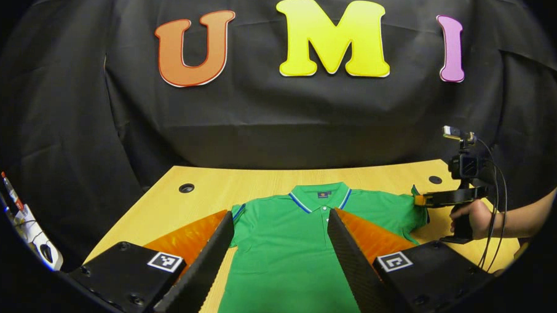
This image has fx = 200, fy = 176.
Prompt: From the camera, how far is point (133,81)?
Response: 54.3 cm

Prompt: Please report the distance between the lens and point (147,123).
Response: 63.0 cm

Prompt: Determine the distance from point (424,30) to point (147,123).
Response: 109.1 cm

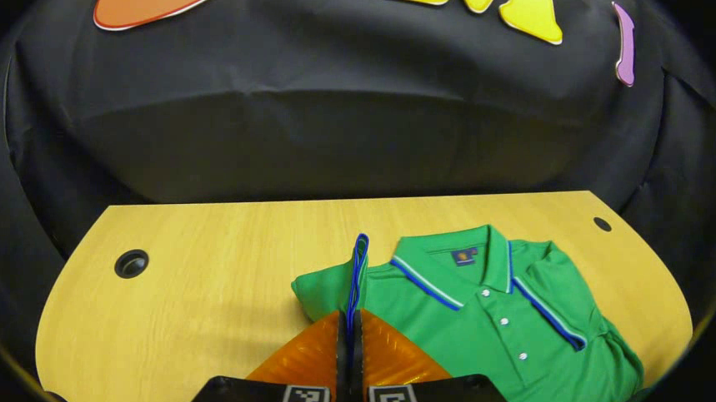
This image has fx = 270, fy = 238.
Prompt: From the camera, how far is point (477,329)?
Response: 20.4 cm

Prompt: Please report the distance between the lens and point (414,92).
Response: 32.4 cm

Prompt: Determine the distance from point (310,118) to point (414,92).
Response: 14.4 cm

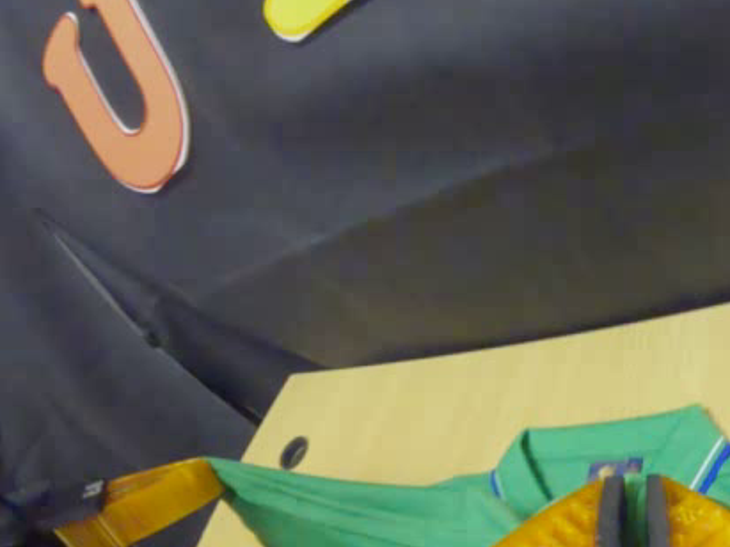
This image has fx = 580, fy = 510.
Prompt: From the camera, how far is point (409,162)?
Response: 42.3 cm

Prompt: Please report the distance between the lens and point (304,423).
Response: 71.6 cm

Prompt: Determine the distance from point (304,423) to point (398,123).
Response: 47.1 cm

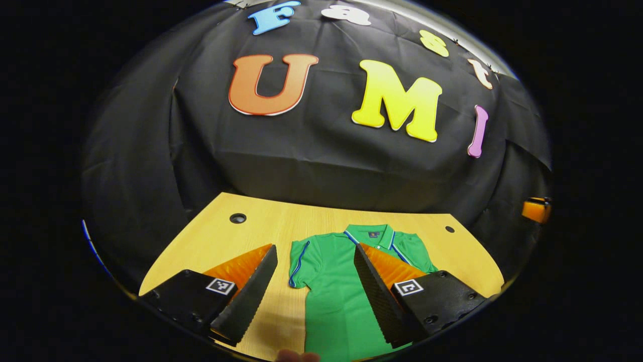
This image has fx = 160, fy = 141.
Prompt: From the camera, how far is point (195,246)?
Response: 27.3 cm

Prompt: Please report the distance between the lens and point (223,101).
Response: 41.6 cm

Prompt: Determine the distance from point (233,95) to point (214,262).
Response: 56.8 cm

